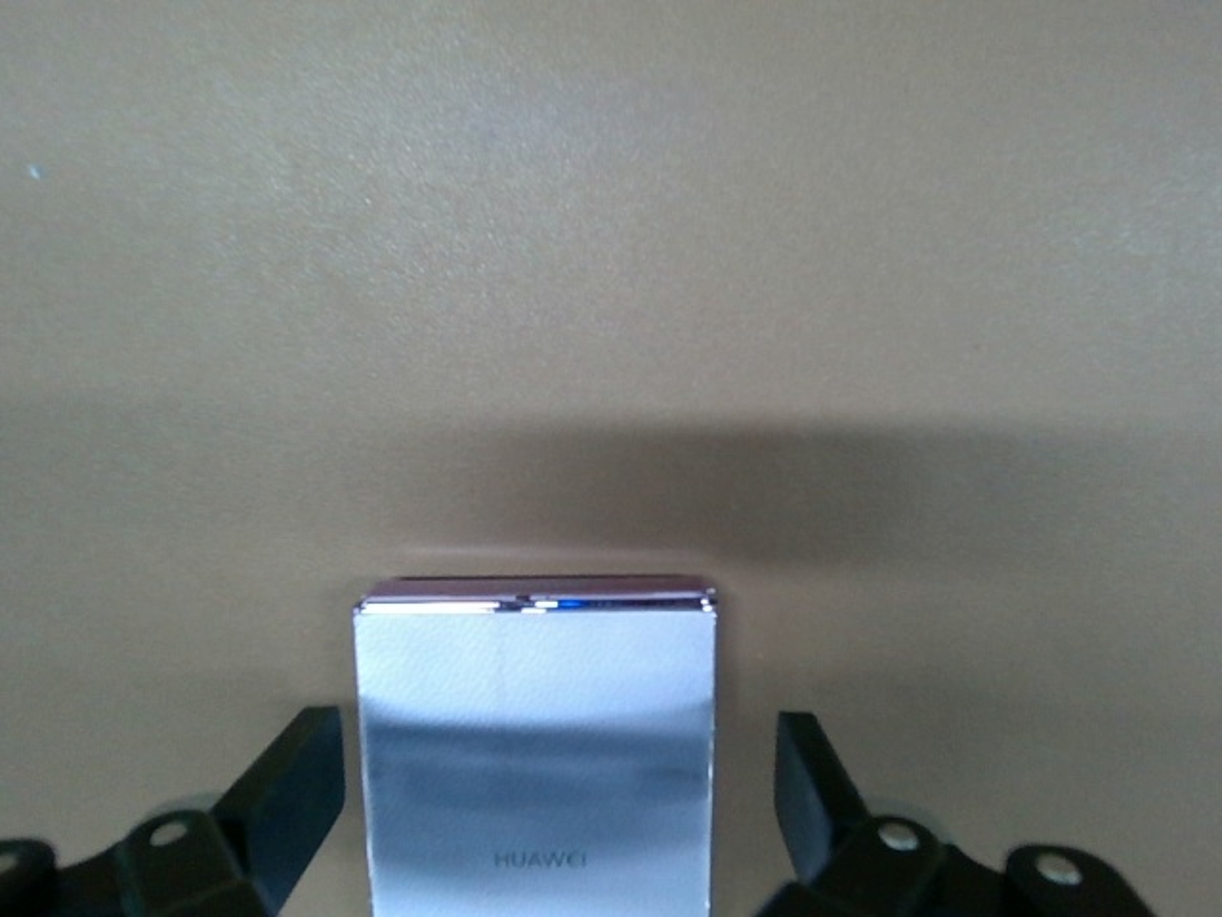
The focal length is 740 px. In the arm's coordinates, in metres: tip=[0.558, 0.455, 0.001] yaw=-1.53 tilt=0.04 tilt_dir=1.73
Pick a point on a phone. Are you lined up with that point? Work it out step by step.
Phone: at (535, 747)
Going straight down, the gripper lands at: (567, 730)
Error right in the image: about -0.005 m
Error up in the image: about 0.001 m
Image right, in the arm's axes = (cos(yaw), sin(yaw)) = (cos(-1.53), sin(-1.53)) = (0.041, -0.999)
Image up, in the arm's axes = (-sin(yaw), cos(yaw)) = (0.999, 0.041)
Move = error right * image right + error up * image up = -0.005 * (0.041, -0.999) + 0.001 * (0.999, 0.041) = (0.001, 0.005) m
Target = tip + move = (0.558, 0.455) + (0.001, 0.005) = (0.559, 0.460) m
Distance to move = sqrt(0.001^2 + 0.005^2) = 0.005 m
Lined up (within 0.02 m)? 0.005 < 0.02, so yes
